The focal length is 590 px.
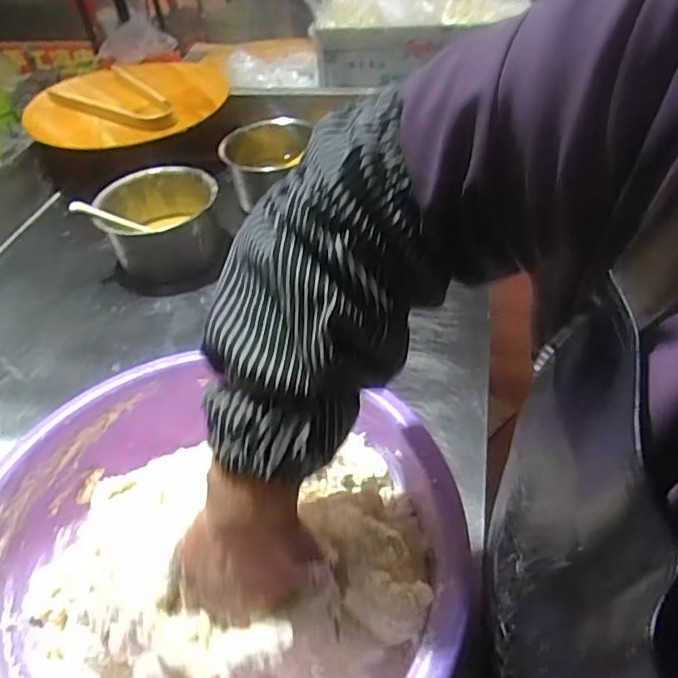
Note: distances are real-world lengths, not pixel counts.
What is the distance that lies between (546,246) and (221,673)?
302mm

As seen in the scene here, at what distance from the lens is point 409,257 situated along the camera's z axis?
1.029 ft

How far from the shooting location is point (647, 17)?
0.660 ft

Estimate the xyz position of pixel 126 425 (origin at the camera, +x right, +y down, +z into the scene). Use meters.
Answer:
(-0.195, 0.079, 0.545)

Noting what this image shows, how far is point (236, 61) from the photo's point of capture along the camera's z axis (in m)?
1.13

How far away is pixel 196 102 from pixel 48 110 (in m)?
0.25

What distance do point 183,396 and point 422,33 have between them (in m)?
0.74

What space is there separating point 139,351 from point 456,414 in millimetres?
385

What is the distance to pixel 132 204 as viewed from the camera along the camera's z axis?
0.92m

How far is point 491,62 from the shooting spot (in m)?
0.26

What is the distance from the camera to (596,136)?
0.751 feet

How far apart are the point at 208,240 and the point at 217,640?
0.58 meters

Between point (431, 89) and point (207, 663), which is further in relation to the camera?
point (207, 663)

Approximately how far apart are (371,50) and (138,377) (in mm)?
717

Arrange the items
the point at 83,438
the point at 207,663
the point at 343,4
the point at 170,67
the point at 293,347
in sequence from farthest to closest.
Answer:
the point at 170,67, the point at 343,4, the point at 83,438, the point at 207,663, the point at 293,347

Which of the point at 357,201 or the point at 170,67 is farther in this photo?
the point at 170,67

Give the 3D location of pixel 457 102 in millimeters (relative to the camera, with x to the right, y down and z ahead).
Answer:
(53, -107, 267)

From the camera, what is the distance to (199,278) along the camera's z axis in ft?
2.82

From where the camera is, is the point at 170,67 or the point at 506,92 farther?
the point at 170,67

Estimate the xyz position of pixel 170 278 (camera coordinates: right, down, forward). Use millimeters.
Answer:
(-249, -89, 879)

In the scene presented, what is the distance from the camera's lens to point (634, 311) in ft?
0.75

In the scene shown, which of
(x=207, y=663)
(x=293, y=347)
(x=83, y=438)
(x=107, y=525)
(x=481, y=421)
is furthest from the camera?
(x=481, y=421)

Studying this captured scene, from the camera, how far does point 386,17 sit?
106.1 cm
